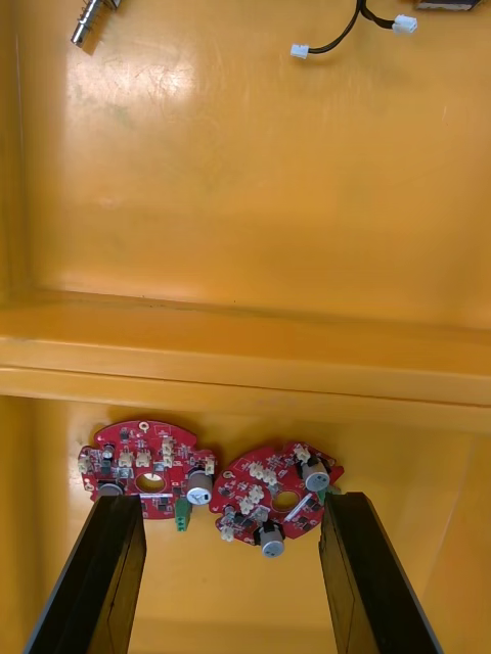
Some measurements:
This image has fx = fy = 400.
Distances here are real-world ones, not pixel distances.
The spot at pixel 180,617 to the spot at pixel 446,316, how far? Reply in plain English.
The vector from the spot at pixel 180,617 to the spot at pixel 446,316 has a length of 0.309 metres.
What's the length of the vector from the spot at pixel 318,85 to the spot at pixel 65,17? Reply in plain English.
A straight line from the spot at pixel 318,85 to the spot at pixel 65,17 would be 0.131 metres long.
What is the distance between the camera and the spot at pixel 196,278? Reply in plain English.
In this image, the depth of the spot at pixel 196,278 is roughly 0.239 metres.
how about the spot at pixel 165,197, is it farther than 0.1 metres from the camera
yes
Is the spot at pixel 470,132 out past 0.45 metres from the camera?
no
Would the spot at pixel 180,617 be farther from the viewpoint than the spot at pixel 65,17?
yes
